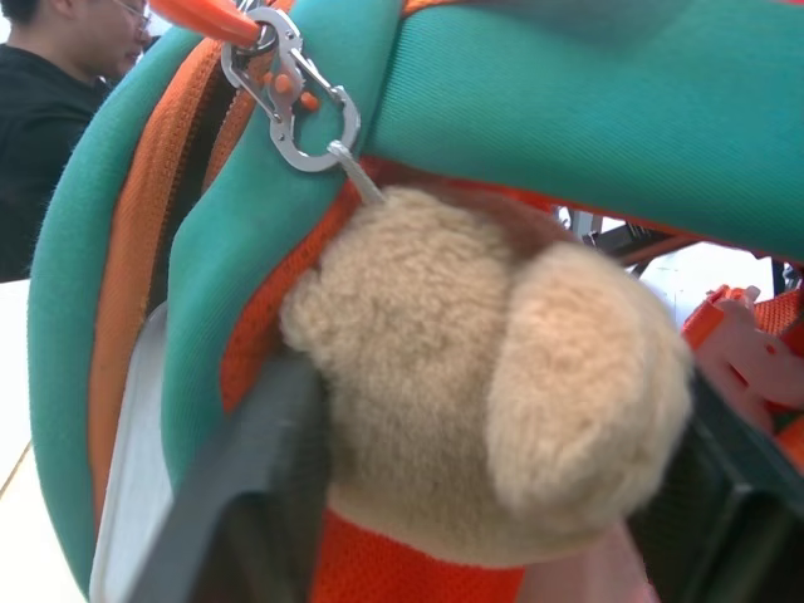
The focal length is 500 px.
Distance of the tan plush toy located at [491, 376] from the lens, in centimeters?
It's about 7.0 cm away.
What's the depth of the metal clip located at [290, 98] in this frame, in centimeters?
The metal clip located at [290, 98] sits about 8.3 cm away.
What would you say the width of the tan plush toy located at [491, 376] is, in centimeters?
I'd put it at 6.0 cm.
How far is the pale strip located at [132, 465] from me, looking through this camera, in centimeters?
Its depth is about 9.9 cm.
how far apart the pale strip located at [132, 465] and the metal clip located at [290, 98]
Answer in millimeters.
~78 mm
